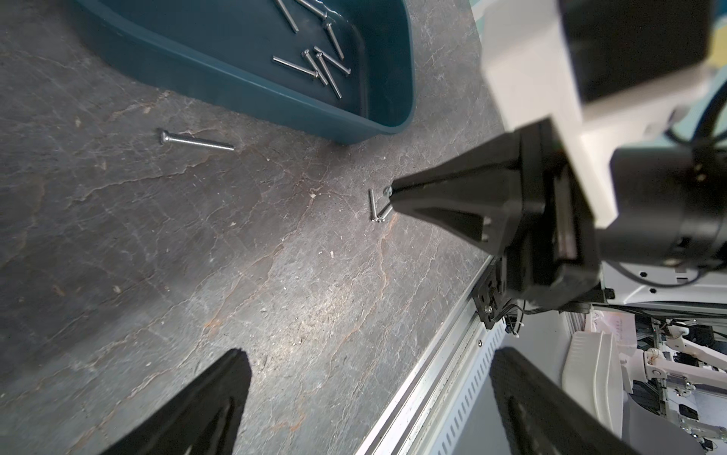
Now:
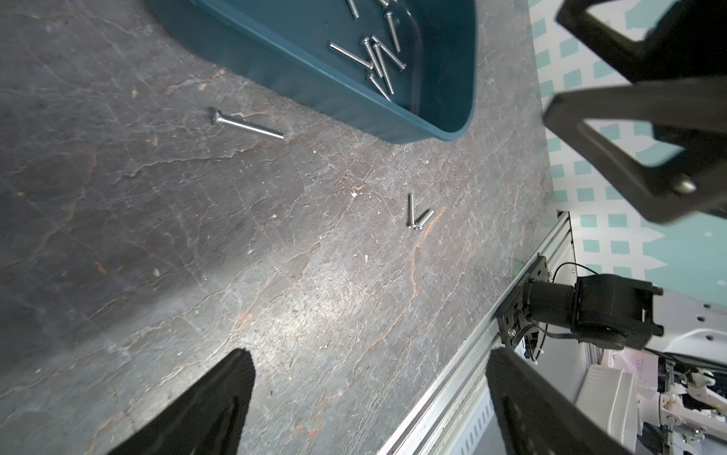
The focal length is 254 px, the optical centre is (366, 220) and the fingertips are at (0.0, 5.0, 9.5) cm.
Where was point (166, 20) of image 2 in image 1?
[102, 53]
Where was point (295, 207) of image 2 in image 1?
[253, 214]
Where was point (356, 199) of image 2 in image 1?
[316, 199]
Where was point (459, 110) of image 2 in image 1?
[403, 106]
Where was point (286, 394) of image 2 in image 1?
[263, 392]
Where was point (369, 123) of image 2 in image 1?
[318, 128]
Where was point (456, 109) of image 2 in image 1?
[401, 105]
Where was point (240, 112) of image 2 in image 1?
[188, 130]
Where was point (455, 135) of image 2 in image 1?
[398, 129]
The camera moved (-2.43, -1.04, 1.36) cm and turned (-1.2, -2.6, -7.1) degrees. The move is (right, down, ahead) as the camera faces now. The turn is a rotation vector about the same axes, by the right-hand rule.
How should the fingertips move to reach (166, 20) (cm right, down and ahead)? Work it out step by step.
Same point in image 1: (102, 53)
Lens distortion: small
With the camera's turn undone = (102, 53) rotated by (1.2, 2.6, 7.1) degrees = (143, 23)
Shift in x = 143 - 166 = -23 px
Pixels from centre = 143 - 366 = -223 px
Depth = (focal length * move right - pixels from centre * move ahead) / shift = (254 * (-2.43) - (-223) * 1.36) / (-23) = (-617.22 - (-303.28)) / (-23) = -313.94 / (-23) = 13.6 cm
Right of the camera ≈ -10.8 cm
Down from the camera ≈ -10.0 cm
Offset = (right, down, depth) - fingertips = (-10.8, -10.0, 13.6) - (0.0, 5.0, 9.5) = (-10.8, -15.0, 4.1) cm
Would the fingertips close on that exact spot? no
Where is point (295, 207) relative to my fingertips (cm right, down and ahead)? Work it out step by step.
Same point in image 1: (253, 214)
Lens distortion: small
With the camera's turn undone = (253, 214) rotated by (1.2, 2.6, 7.1) degrees = (268, 196)
Shift in x = 268 - 295 = -27 px
Pixels from centre = 268 - 366 = -98 px
Depth = (focal length * move right - pixels from centre * move ahead) / shift = (254 * (-2.43) - (-98) * 1.36) / (-27) = (-617.22 - (-133.28)) / (-27) = -483.94 / (-27) = 17.9 cm
Right of the camera = (x - centre x) * depth / focal length = (295 - 366) * 17.9 / 254 = -5.0 cm
Down from the camera = (y - centre y) * depth / focal length = (207 - 220) * 17.9 / 254 = -0.9 cm
Offset = (right, down, depth) - fingertips = (-5.0, -0.9, 17.9) - (0.0, 5.0, 9.5) = (-5.0, -5.9, 8.4) cm
Would the fingertips close on that exact spot? no
